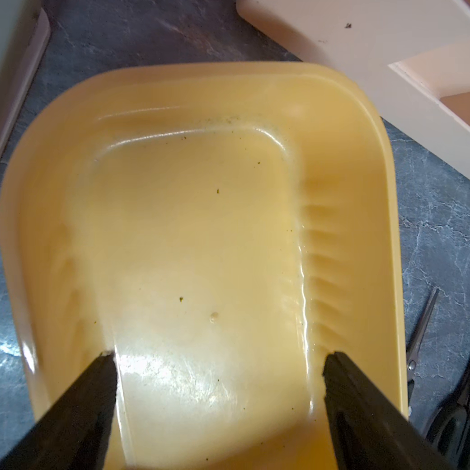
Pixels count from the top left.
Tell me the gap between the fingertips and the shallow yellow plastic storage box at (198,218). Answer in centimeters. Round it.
From the fingertips, the distance to the shallow yellow plastic storage box at (198,218) comes to 10 centimeters.
